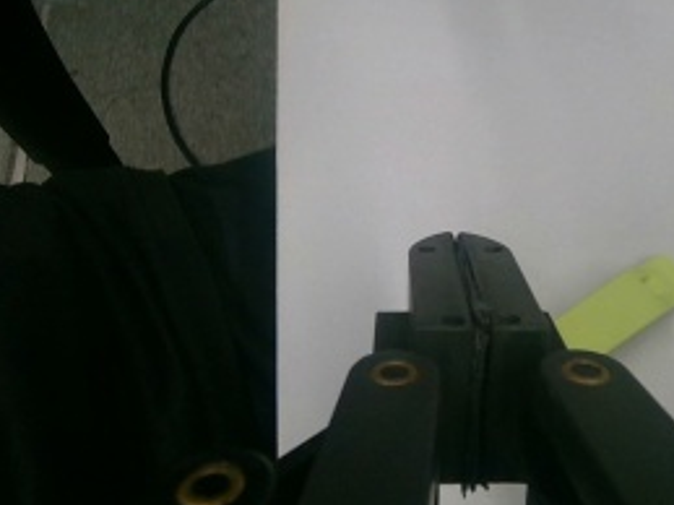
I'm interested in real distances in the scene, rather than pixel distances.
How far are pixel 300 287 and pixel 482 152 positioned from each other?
0.209ft

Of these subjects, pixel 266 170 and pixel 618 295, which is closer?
pixel 618 295

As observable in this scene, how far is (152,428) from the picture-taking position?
21.7 cm

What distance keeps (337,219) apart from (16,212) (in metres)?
0.17

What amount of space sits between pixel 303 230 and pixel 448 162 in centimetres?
4.6

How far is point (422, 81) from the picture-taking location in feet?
0.56

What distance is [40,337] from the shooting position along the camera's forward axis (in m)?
0.21

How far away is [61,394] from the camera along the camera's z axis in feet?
0.67

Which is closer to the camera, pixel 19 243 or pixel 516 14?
pixel 516 14

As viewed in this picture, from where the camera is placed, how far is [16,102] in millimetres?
396

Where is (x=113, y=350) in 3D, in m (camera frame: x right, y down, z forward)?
(-0.085, 0.037, 0.228)

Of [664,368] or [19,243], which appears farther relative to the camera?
[19,243]

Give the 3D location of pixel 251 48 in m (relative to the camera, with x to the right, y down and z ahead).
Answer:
(-0.163, -0.397, 1.118)

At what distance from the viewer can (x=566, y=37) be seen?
6.48 inches

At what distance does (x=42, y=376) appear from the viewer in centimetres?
20.4

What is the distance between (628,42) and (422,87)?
0.06 meters

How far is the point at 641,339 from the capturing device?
0.427 feet

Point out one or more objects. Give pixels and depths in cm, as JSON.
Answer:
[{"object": "small yellow-green strip", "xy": [628, 305], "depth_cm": 12.4}, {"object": "dark sleeve", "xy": [50, 352], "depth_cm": 21.2}]
